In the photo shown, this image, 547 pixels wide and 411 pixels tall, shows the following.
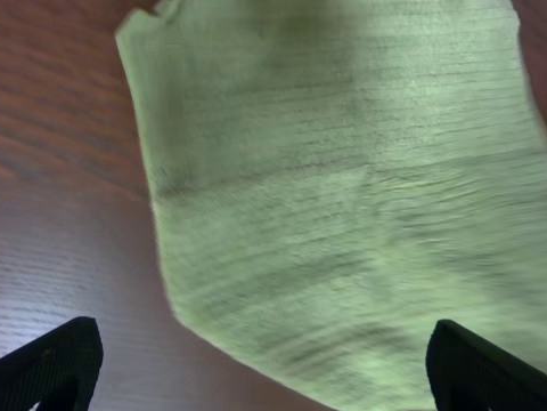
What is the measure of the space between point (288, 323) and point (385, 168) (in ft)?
0.434

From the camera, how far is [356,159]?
267mm

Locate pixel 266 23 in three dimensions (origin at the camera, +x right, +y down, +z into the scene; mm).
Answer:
(-5, -117, 238)

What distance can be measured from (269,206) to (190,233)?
0.055m

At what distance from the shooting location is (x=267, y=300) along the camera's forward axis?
0.253 m

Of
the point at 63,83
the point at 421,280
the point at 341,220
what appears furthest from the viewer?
the point at 421,280

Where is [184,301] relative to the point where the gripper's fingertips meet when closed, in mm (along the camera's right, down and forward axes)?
(-53, 28, 140)

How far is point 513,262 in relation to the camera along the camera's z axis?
324mm

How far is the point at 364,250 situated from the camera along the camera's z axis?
0.903 ft

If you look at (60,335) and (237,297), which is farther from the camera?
(237,297)

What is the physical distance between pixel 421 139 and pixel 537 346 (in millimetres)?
228

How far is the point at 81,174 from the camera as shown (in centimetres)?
21.0

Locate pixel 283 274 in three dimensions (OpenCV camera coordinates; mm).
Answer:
(6, 47, 256)

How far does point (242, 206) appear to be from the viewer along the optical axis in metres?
0.243

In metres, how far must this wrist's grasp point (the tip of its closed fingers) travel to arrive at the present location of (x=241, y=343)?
0.167

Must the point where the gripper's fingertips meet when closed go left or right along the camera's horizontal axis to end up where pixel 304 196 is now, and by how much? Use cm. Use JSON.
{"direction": "right", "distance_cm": 2.6}

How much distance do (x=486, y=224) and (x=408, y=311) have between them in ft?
0.324

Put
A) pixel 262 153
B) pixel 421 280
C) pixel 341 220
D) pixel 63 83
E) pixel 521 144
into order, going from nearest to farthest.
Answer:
pixel 63 83 < pixel 262 153 < pixel 341 220 < pixel 421 280 < pixel 521 144

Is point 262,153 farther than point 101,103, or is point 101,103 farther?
point 262,153

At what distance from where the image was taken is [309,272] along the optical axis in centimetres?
26.2

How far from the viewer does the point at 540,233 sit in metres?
0.332

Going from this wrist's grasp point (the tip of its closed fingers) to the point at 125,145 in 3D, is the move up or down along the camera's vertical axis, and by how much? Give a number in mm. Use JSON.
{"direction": "up", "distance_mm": 69}

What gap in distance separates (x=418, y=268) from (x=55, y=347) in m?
0.270

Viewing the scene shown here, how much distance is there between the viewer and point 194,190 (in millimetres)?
232

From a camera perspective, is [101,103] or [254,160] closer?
[101,103]

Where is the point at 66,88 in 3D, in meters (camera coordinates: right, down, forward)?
(-0.117, -0.066, 0.204)

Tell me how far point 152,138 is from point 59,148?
5.1 cm
